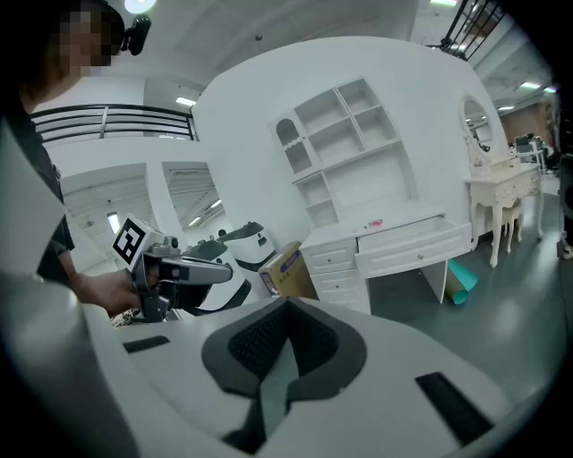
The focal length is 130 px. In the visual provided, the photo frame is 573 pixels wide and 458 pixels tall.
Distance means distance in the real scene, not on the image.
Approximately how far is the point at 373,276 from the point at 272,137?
1382 mm

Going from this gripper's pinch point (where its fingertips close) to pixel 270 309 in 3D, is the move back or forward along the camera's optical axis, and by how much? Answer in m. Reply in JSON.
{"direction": "back", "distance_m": 0.018}

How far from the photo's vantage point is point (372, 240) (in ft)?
2.541

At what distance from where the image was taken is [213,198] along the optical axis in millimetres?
4244

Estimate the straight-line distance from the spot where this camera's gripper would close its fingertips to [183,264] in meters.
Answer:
0.147

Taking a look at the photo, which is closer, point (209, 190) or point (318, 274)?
point (318, 274)

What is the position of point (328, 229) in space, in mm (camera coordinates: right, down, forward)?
(358, -6, 1171)

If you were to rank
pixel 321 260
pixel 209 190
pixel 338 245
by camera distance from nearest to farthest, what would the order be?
pixel 338 245
pixel 321 260
pixel 209 190

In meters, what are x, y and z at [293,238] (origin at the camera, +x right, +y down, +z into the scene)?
(0.069, 0.104, 1.699)

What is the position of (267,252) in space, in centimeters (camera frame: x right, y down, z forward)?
(-23.2, 25.5, 150.4)

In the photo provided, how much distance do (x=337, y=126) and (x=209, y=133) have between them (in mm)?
2077

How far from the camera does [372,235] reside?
2.492 ft

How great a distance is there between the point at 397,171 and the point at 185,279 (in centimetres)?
155.6

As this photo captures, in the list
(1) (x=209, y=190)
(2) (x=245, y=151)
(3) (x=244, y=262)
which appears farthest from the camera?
(1) (x=209, y=190)

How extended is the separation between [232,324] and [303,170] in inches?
49.02

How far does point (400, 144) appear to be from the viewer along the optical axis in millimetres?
776

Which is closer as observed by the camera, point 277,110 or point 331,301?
point 331,301

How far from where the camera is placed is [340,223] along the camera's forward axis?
46.52 inches

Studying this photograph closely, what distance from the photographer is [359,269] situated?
24.20 inches

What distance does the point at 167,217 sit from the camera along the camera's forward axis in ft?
4.344

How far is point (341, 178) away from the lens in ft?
4.103

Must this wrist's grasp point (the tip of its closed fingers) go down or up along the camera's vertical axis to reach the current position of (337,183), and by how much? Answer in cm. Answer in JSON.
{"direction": "up", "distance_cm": 52.4}

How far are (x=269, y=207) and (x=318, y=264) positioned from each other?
1.031m

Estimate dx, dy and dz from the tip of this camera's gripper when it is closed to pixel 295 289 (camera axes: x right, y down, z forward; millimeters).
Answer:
(85, 518, 1133)

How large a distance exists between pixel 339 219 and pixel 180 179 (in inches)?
120.20

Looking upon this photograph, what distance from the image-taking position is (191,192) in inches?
123.05

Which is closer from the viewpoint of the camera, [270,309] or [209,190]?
[270,309]
